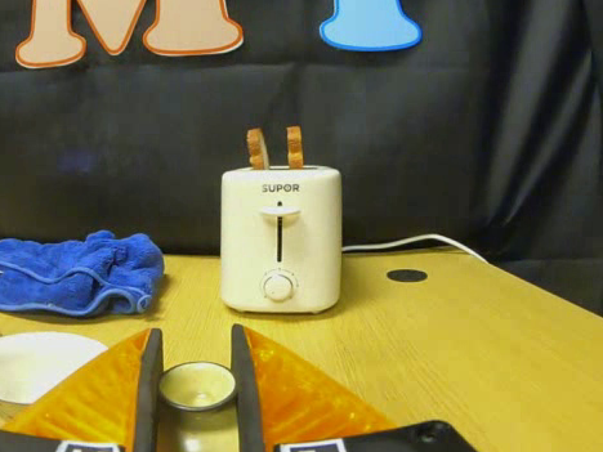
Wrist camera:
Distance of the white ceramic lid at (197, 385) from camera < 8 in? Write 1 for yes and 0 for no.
1
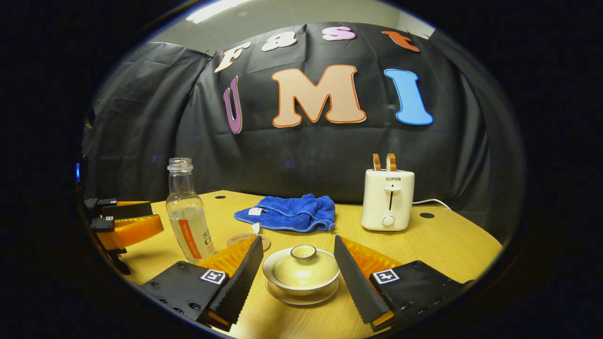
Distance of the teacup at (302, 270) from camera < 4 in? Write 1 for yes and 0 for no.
0
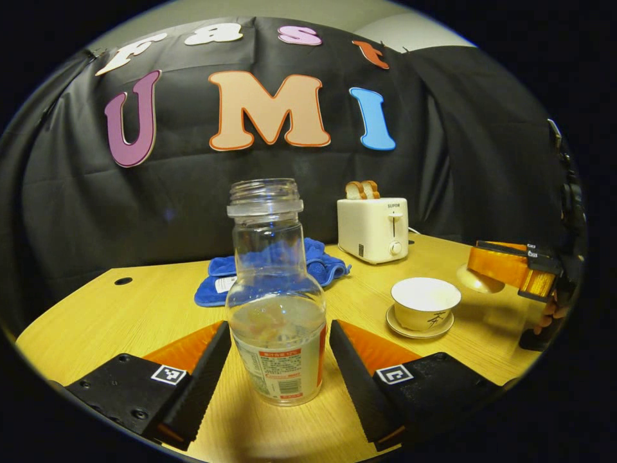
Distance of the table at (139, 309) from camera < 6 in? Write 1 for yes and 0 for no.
0
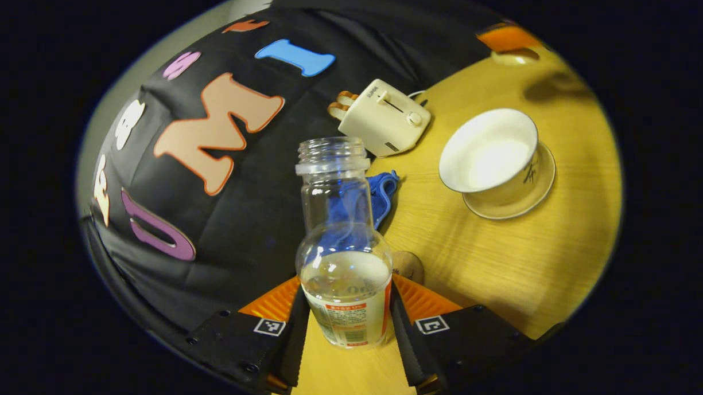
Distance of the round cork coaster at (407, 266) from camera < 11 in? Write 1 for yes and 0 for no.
1
